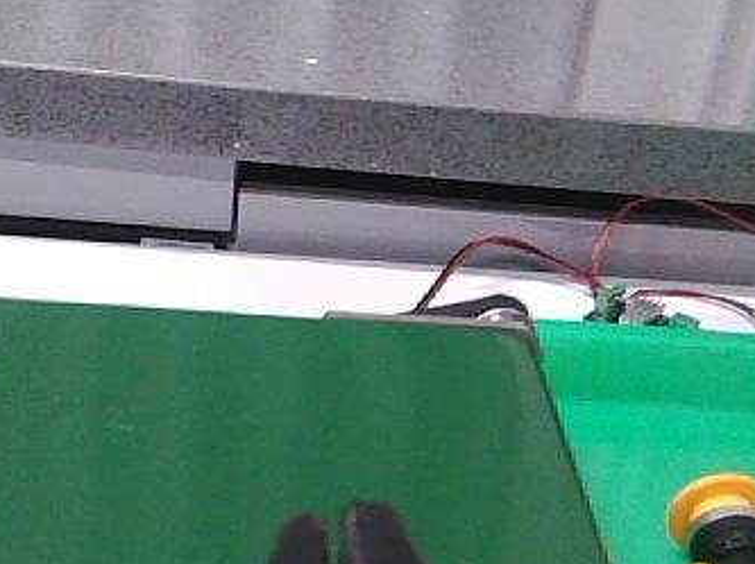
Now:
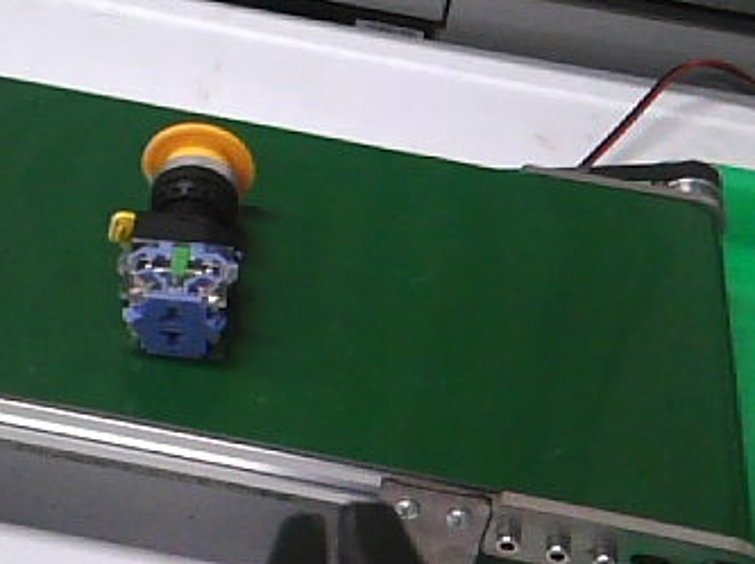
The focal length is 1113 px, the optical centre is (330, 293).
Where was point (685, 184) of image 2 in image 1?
[494, 315]
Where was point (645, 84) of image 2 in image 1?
[441, 266]
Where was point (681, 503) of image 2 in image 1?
out of view
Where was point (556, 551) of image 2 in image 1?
out of view
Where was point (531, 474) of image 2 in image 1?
out of view
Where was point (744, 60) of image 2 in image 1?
[533, 237]
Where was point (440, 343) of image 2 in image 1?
[251, 487]
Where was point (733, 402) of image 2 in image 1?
[586, 509]
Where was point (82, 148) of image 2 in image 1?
out of view
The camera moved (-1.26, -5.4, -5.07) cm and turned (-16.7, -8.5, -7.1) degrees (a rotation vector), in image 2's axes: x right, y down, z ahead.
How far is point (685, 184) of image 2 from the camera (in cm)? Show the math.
Same point in image 1: (494, 315)
Lens distortion: small
Corrected for the turn = (494, 315) rotated by (16.7, 8.5, 7.1) degrees = (694, 11)
Parallax in y = 11 - 184 = -173 px
Pixels from centre = 11 - 293 = -282 px
Depth = (focal length × move down - pixels from centre × move ahead) / parallax = (1113 × (-5.4) - (-282) × (-5.07)) / (-173) = (-6010.2 - 1429.74) / (-173) = -7439.94 / (-173) = 43.0 cm
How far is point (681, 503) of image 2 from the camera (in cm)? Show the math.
Same point in image 1: out of view, so can't triangulate
Depth by eye ≈ 32.8 cm
